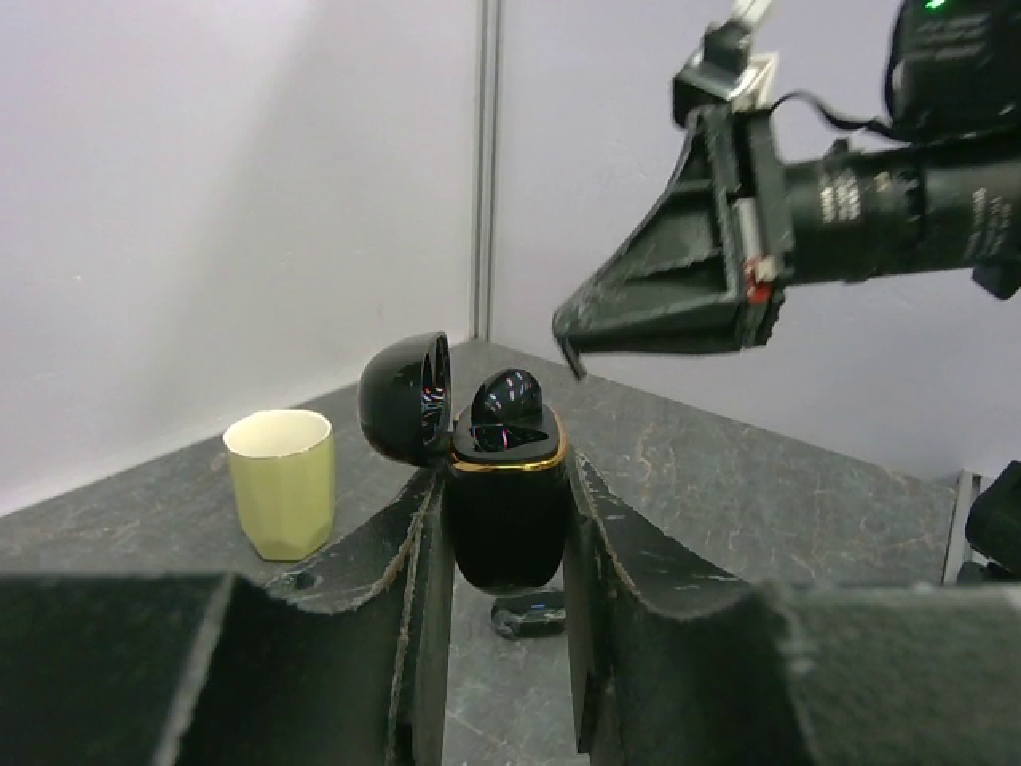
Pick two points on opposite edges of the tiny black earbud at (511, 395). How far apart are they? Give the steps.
Physical span ≈ 1.5 cm
Endpoints: (475, 398), (542, 394)
Span in pixels = √((542 - 475)² + (398 - 394)²) = 67 px
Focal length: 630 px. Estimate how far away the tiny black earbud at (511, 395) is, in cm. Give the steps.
Distance = focal length × physical span / span in pixels = 630 × 1.5 / 67 = 14.1 cm
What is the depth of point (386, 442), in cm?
11.2
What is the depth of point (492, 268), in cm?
105.2
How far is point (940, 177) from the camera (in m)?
0.25
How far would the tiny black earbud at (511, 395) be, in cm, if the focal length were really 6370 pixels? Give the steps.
Distance = focal length × physical span / span in pixels = 6370 × 1.5 / 67 = 142.6 cm
